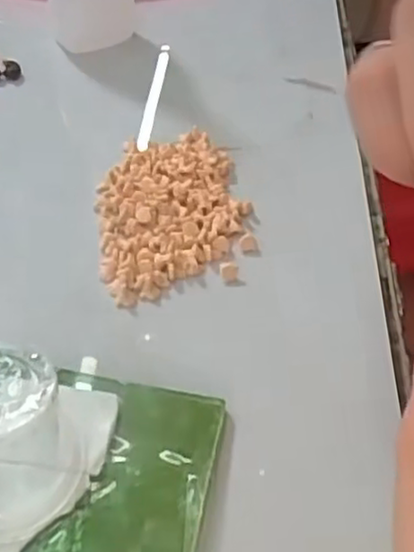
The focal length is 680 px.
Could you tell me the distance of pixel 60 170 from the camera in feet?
1.00

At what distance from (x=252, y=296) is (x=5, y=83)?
16.5 cm

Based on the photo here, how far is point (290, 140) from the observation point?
30.8 cm

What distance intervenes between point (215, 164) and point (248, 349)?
3.30 inches

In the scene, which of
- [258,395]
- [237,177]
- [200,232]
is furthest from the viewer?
[237,177]

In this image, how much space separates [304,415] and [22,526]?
0.09 meters

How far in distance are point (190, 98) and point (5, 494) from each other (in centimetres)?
19.7

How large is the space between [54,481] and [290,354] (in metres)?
0.09

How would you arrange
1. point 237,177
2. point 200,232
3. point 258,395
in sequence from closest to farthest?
1. point 258,395
2. point 200,232
3. point 237,177

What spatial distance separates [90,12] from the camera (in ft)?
1.10

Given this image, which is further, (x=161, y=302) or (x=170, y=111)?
(x=170, y=111)

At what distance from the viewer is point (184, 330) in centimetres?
23.5

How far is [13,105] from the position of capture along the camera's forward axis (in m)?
0.31

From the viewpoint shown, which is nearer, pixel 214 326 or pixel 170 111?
pixel 214 326

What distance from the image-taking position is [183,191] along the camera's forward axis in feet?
0.88

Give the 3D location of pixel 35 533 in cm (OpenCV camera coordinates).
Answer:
(-4.2, 6.2, 18.3)

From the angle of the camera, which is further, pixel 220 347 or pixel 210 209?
pixel 210 209

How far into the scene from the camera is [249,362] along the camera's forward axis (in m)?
0.23

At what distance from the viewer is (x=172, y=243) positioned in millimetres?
250

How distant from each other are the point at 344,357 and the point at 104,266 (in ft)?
0.29

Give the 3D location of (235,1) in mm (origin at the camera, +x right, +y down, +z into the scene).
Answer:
(18, -168, 399)

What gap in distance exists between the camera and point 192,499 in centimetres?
19.1

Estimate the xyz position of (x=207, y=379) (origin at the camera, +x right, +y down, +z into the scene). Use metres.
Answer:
(0.000, 0.031, 0.224)
